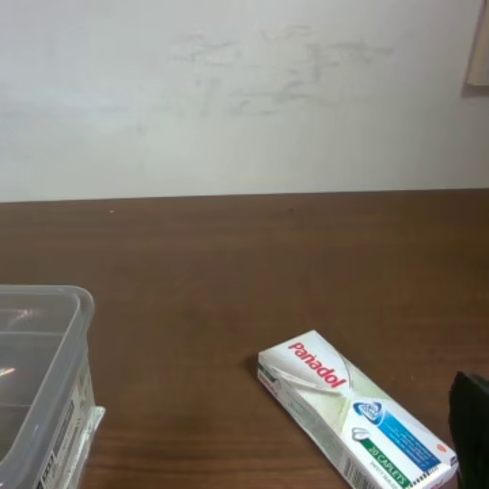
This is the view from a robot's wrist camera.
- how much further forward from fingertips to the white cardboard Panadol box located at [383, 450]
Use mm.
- Along the tool axis, the white cardboard Panadol box located at [383, 450] sits beyond the tool tip by 98 mm.
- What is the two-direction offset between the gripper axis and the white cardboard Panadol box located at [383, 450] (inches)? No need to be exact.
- The sideways and vertical offset from the gripper's axis to the white cardboard Panadol box located at [383, 450] is 4 in to the right and 5 in down.
